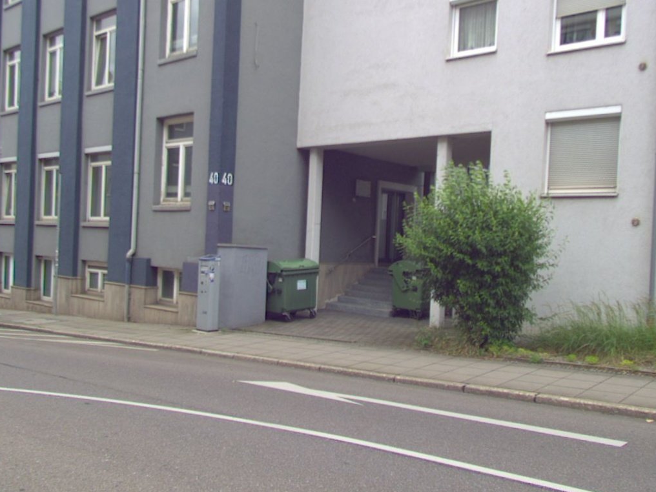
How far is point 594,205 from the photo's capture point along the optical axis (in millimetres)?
12093

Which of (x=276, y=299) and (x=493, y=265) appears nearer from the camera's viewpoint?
(x=493, y=265)

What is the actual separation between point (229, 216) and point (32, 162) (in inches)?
386

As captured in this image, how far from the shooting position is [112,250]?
58.4 feet

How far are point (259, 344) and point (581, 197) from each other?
266 inches

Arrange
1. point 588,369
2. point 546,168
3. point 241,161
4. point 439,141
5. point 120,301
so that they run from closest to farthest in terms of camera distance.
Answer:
point 588,369 < point 546,168 < point 439,141 < point 241,161 < point 120,301

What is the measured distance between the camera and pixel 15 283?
71.1ft

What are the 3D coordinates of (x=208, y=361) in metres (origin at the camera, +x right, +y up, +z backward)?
(-2.07, -1.95, -11.08)

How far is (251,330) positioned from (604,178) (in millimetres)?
7896

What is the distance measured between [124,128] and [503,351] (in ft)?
38.9

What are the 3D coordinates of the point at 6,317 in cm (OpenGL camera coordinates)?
(-988, -214, -1954)

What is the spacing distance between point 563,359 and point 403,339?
3.48m

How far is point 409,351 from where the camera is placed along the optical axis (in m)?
11.2

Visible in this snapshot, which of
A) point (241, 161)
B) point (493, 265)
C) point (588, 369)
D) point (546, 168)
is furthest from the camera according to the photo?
point (241, 161)

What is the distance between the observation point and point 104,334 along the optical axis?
14809 millimetres

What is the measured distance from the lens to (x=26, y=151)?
21.2 m

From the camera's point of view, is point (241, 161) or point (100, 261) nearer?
point (241, 161)

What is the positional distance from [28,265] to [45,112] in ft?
16.2

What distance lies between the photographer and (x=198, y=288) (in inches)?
601

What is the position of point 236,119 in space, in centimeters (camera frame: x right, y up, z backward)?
(-219, 292, -1535)

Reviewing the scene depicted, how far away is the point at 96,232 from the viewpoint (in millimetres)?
18653

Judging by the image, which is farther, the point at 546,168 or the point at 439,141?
the point at 439,141

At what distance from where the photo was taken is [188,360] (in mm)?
11073
